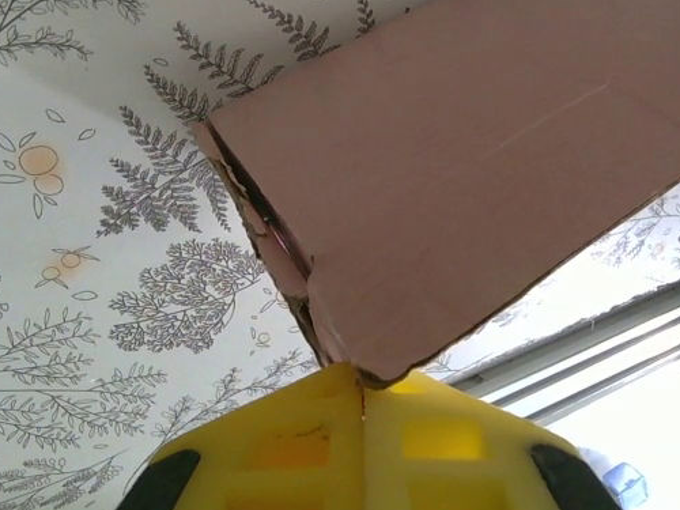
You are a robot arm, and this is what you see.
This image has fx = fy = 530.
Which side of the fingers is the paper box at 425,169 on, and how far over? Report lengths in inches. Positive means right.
0.5
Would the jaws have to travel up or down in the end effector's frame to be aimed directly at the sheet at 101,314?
down
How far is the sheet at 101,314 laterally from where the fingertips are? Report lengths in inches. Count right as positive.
-4.4
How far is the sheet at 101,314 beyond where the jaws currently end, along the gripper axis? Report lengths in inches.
4.4
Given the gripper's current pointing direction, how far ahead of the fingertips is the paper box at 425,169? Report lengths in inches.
1.6
